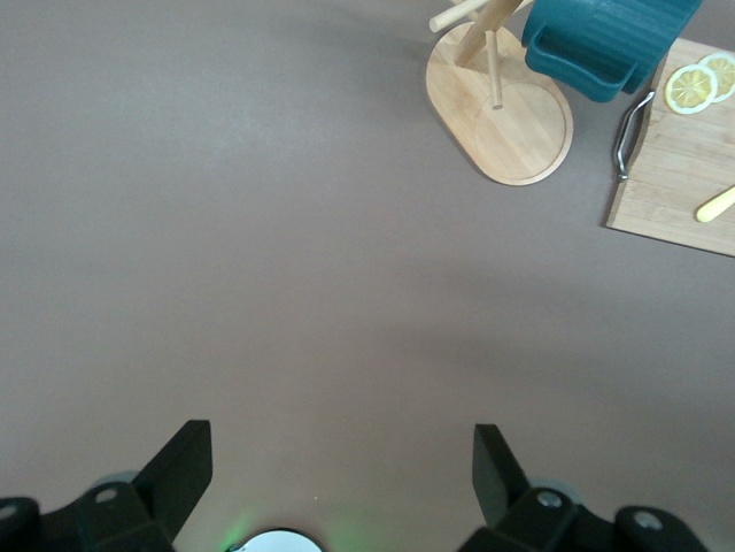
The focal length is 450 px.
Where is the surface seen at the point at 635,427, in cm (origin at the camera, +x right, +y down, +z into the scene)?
(39.9, 22.1, 66.6)

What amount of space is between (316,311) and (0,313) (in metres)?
0.440

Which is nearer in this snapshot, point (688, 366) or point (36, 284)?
point (36, 284)

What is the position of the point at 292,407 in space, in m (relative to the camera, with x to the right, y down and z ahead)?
(-0.115, 0.185, 0.651)

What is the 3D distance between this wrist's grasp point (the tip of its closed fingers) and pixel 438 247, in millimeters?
467

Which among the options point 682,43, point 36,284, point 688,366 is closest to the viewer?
point 682,43

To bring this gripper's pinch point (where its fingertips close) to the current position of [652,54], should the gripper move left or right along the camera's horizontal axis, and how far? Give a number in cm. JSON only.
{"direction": "right", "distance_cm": 20.3}

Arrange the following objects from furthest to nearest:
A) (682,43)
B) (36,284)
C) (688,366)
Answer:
(688,366)
(36,284)
(682,43)

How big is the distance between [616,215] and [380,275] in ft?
1.062

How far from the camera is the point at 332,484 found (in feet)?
2.225

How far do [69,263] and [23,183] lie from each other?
116 mm

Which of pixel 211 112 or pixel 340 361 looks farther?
pixel 340 361

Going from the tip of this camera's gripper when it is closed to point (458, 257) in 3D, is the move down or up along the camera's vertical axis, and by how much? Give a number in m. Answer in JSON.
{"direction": "up", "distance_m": 0.095}

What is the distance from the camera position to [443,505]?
68.8cm

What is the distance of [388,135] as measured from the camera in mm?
577

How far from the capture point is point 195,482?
0.138m

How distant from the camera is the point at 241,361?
2.086 ft

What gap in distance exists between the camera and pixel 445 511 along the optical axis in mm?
690

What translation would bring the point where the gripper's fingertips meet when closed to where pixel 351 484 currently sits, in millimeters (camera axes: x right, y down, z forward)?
(-19, 249, 514)

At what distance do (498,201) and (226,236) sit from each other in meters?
0.369

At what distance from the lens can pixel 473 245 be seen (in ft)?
1.993

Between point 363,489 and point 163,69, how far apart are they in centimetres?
64.8

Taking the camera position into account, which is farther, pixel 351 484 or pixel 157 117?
pixel 351 484

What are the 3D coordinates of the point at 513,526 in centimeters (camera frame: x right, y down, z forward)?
(3.1, 5.3, 9.5)

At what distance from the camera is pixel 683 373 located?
649 mm

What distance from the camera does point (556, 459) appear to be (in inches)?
26.56

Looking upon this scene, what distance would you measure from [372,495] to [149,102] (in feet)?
2.087
